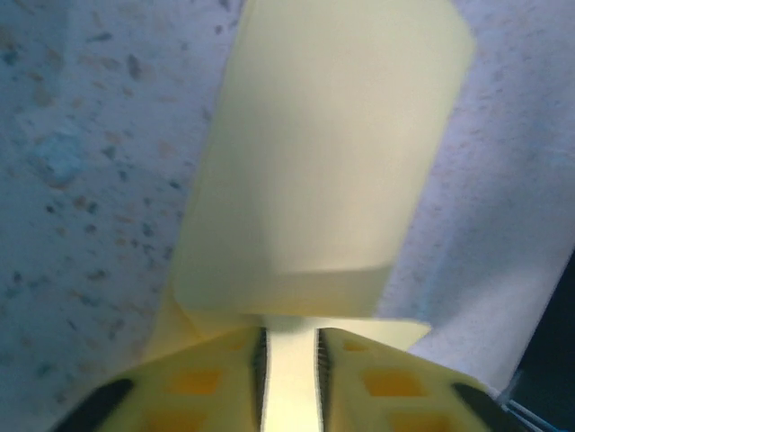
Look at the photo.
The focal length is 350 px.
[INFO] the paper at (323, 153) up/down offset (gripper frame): up by 0.044 m
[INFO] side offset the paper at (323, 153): right by 0.008 m
